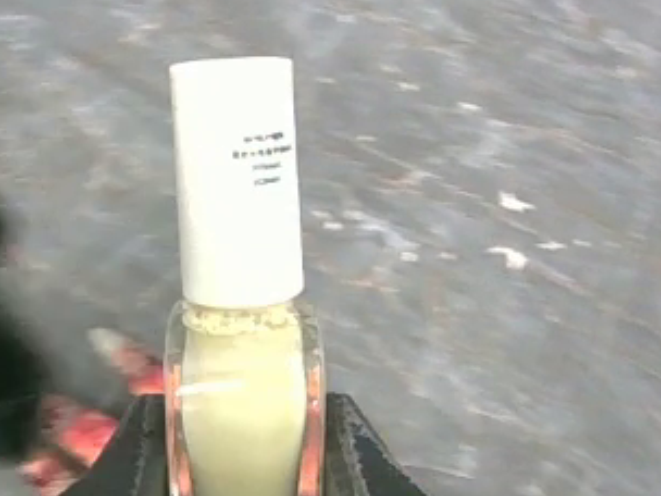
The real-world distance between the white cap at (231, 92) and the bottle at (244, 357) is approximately 3.2 cm.
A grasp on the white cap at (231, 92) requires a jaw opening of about 1.5 cm.
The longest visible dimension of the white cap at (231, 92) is 3.1 cm.
